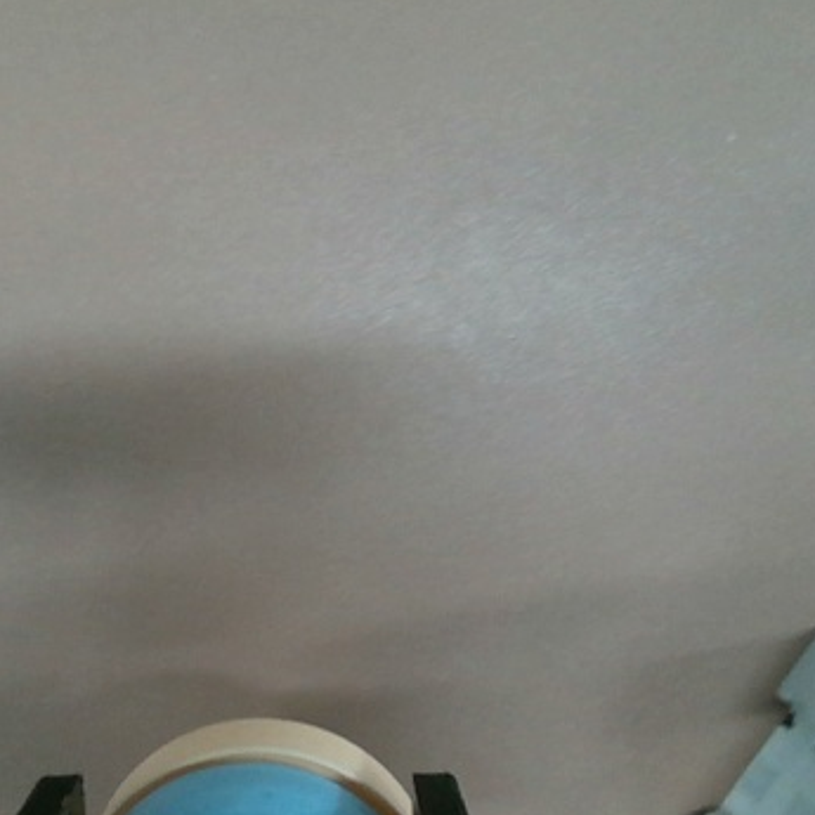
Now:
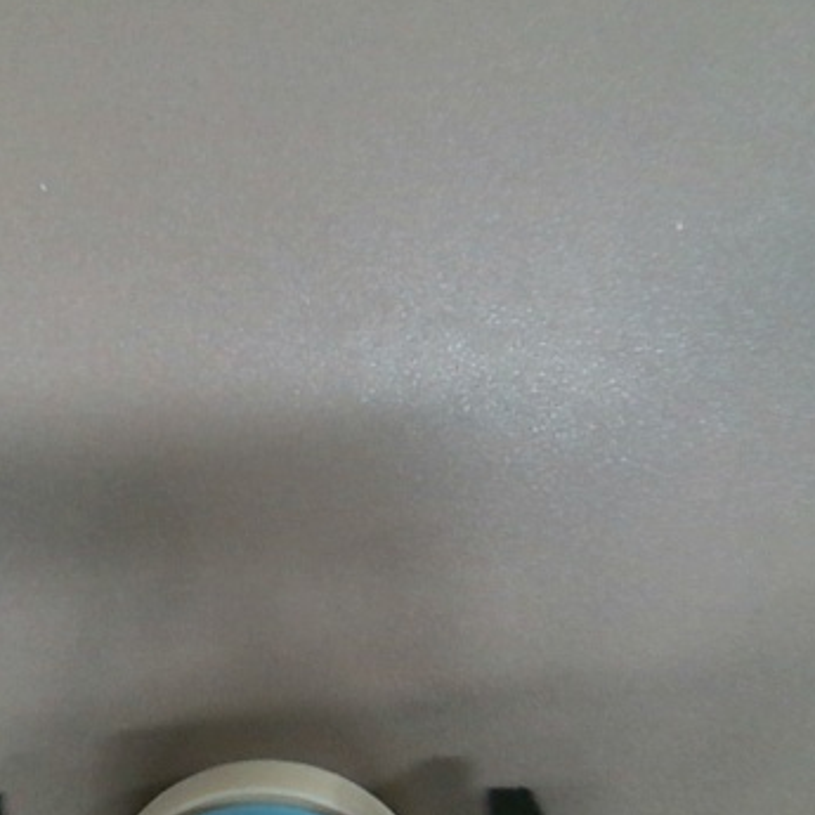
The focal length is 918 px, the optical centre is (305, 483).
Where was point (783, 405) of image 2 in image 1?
[800, 289]
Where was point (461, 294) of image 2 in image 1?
[552, 186]
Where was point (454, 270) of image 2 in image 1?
[548, 166]
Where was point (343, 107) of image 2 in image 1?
[465, 23]
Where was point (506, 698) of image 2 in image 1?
[567, 515]
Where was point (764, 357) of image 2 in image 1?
[788, 250]
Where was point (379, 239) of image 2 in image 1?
[488, 137]
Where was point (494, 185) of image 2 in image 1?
[585, 96]
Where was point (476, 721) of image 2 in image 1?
[542, 533]
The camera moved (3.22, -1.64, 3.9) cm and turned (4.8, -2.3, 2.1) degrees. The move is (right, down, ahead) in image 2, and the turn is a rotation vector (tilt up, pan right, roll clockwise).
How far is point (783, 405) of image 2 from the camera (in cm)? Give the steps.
Match in image 1: (800, 289)
Lens distortion: small
Without the rotation = (800, 289) rotated by (-4.8, 2.3, -2.1) degrees = (835, 346)
Disparity in y = 346 − 405 = -59 px
Pixels from centre = 346 − 483 = -137 px
Depth = (focal length × move down − pixels from centre × move ahead) / disparity = (918 × (-1.64) − (-137) × 3.9) / (-59) = (-1505.52 − (-534.3)) / (-59) = -971.22 / (-59) = 16.5 cm
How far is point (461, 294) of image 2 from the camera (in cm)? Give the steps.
Match in image 1: (552, 186)
Lens distortion: small
Without the rotation = (552, 186) rotated by (-4.8, 2.3, -2.1) degrees = (576, 257)
Disparity in x = 576 − 461 = 115 px
Pixels from centre = 576 − 305 = 271 px
Depth = (focal length × move right − pixels from centre × move ahead) / disparity = (918 × 3.22 − 271 × 3.9) / 115 = (2955.96 − 1056.9) / 115 = 1899.06 / 115 = 16.5 cm
